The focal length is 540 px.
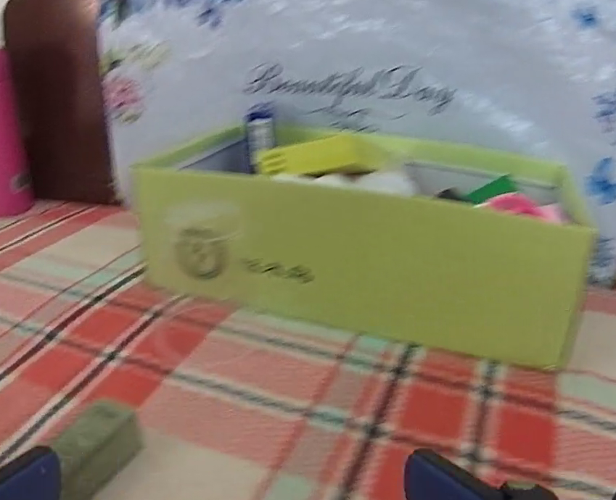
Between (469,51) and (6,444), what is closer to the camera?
(6,444)

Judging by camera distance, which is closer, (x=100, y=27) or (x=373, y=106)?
(x=373, y=106)

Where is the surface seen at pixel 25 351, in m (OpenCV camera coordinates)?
(-0.174, 0.060, 0.296)

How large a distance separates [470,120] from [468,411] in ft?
0.790

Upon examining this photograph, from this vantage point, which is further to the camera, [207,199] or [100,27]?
[100,27]

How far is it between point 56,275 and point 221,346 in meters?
0.169

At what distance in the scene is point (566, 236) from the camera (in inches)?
10.09

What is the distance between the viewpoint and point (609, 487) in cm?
21.2

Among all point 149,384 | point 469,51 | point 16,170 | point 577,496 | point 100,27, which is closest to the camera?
point 577,496

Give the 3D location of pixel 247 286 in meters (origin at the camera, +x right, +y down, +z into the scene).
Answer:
(-0.038, 0.023, 0.339)

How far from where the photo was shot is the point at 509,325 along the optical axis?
289mm

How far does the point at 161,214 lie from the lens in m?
0.341

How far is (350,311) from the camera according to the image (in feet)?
1.052

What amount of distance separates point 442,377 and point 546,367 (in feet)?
0.219

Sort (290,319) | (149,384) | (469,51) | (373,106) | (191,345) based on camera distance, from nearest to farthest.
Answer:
(149,384) < (191,345) < (290,319) < (469,51) < (373,106)

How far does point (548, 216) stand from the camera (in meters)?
0.317

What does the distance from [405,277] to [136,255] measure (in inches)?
8.93

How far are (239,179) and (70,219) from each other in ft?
0.923

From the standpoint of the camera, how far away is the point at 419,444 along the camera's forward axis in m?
0.239

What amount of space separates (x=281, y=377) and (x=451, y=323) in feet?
0.336

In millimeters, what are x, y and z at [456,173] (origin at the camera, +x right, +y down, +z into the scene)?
(118, -63, 418)

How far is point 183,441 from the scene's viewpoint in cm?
23.6

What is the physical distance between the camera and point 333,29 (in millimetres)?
418
